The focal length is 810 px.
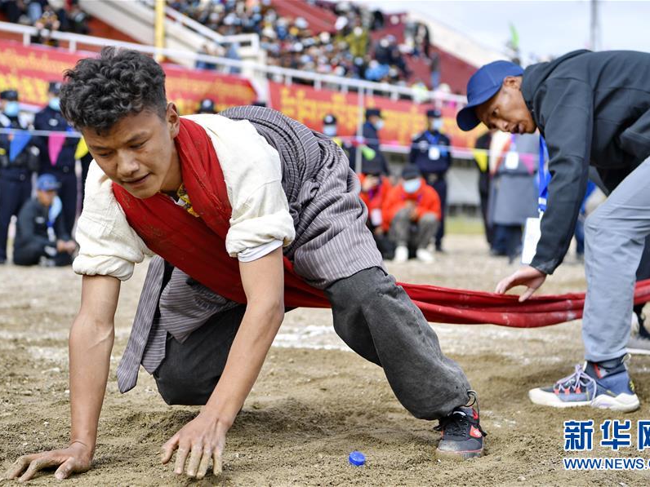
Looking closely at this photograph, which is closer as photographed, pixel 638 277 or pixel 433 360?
pixel 433 360

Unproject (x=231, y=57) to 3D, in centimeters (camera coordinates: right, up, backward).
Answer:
(-170, 339, -1473)

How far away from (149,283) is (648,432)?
1.82 metres

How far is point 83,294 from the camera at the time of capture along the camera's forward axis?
7.54 feet

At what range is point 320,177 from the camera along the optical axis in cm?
252

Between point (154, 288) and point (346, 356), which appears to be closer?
point (154, 288)

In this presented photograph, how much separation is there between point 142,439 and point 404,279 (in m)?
5.20

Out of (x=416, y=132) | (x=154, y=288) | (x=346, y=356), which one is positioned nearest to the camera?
(x=154, y=288)

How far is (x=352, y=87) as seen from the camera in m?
15.7

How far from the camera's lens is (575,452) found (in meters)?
2.64

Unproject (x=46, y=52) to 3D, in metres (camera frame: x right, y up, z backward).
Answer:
(-3.54, 2.42, -10.26)

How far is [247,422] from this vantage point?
2939 millimetres

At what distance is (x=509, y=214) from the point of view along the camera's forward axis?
973cm

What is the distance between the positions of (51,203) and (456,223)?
10901mm

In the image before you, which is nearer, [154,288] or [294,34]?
[154,288]

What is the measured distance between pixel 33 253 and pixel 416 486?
7318 millimetres

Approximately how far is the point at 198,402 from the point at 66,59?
8.72 meters

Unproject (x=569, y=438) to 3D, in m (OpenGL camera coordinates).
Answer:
(0.85, -0.68, -2.80)

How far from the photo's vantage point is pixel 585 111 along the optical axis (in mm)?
3004

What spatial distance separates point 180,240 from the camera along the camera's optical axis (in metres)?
2.31

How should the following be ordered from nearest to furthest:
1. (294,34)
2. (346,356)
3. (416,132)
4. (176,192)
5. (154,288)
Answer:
(176,192) → (154,288) → (346,356) → (416,132) → (294,34)

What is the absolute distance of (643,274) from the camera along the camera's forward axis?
4282 millimetres

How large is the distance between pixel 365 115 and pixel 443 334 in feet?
27.6
